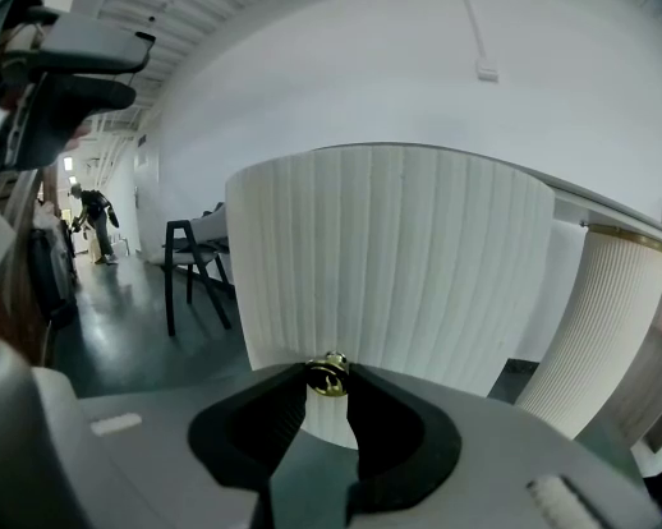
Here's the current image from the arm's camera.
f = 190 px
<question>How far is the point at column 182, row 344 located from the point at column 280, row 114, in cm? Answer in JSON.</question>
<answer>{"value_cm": 139.7}</answer>
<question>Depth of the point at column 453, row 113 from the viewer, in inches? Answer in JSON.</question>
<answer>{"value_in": 23.1}</answer>
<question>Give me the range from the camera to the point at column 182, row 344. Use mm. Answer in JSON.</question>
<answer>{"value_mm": 857}</answer>
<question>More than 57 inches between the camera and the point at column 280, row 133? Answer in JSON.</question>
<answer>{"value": false}</answer>
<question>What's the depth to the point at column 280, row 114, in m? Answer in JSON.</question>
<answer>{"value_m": 0.911}</answer>
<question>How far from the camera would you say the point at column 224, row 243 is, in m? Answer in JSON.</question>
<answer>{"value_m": 1.039}</answer>
